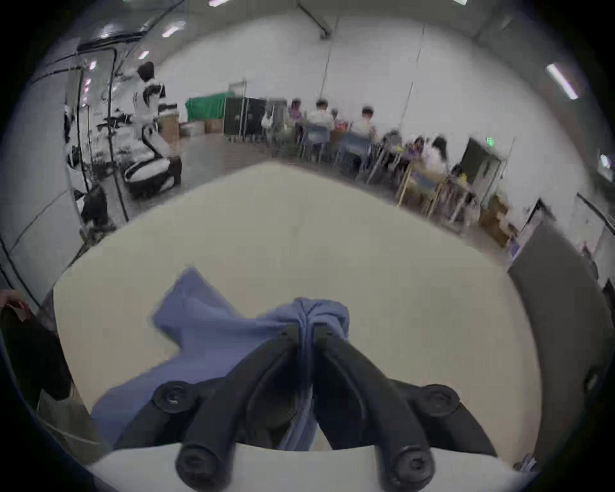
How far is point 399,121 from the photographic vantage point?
12.959ft

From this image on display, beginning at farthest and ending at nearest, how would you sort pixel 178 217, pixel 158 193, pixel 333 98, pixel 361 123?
pixel 333 98 > pixel 361 123 > pixel 158 193 > pixel 178 217

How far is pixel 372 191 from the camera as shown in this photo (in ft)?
9.053

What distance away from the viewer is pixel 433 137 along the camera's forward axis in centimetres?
375.0

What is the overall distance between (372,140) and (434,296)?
2.795 metres

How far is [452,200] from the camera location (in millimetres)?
2844

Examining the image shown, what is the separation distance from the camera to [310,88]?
433.4 cm

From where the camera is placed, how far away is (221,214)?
62.1 centimetres

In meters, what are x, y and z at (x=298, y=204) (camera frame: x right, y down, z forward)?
(-0.039, -0.183, 0.778)

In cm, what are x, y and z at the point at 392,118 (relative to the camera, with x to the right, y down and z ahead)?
(241.6, -365.7, 400.2)

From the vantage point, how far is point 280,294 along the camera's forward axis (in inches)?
16.40

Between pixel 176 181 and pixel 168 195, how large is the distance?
0.250m

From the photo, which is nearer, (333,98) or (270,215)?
(270,215)

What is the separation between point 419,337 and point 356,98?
19.626 feet

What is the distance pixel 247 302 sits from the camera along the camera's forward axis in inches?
15.02

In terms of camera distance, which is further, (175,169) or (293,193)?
(175,169)

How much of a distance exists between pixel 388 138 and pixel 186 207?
4.131 meters

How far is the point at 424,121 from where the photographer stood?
11.856ft

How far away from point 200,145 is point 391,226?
5.074m

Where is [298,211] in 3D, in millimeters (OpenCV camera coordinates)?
(-36, -142, 727)

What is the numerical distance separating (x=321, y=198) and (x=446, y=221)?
119.98 inches

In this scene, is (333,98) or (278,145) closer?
(278,145)

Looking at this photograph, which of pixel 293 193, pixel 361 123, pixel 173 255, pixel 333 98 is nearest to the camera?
pixel 173 255
